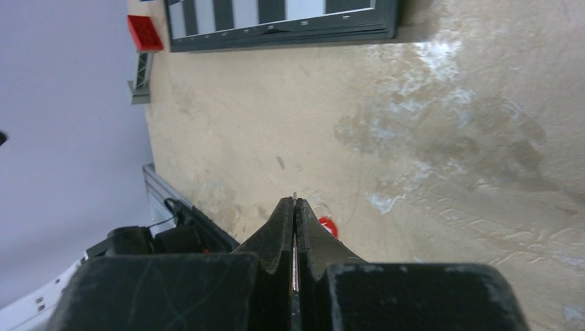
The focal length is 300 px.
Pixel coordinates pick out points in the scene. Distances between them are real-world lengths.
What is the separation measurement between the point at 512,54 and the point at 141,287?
6.63 inches

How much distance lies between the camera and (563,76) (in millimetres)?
125

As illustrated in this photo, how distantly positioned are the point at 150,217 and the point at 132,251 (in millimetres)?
369

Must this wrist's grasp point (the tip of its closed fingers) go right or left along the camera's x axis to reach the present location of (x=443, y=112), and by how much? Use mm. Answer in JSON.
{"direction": "right", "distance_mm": 83}

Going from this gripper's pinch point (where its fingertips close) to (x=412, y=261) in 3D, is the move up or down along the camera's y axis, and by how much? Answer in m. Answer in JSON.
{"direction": "down", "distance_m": 0.036}

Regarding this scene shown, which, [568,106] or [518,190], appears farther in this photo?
[518,190]

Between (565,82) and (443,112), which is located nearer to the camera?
(565,82)

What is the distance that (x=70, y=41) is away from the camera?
541 millimetres

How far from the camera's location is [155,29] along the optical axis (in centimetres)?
45.2

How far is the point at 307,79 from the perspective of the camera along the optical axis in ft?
0.779

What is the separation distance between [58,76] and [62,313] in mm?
692

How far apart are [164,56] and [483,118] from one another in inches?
17.63

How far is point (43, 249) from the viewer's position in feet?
2.033

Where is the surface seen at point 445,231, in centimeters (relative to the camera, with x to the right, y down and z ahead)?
(8.9, 3.7, 18.1)

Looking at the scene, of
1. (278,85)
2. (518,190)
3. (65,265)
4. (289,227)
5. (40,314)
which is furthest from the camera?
(65,265)

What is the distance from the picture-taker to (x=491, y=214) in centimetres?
15.9

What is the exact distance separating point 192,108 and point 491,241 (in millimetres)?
382

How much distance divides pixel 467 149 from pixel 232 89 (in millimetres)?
243

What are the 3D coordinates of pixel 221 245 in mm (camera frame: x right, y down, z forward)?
(-111, 109, 430)

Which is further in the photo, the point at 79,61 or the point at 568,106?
the point at 79,61

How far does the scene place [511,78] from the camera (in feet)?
0.453

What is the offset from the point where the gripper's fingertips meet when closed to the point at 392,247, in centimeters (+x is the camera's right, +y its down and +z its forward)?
(6.9, 2.9, 6.6)

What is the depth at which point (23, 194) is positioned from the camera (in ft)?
1.874

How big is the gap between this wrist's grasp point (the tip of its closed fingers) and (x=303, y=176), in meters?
0.124

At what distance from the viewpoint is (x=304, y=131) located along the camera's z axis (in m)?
0.255

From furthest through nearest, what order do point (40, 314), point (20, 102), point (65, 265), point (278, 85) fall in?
point (65, 265), point (20, 102), point (40, 314), point (278, 85)

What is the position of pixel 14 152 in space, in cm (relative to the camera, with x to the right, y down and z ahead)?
(-52.1, -3.1, 54.5)
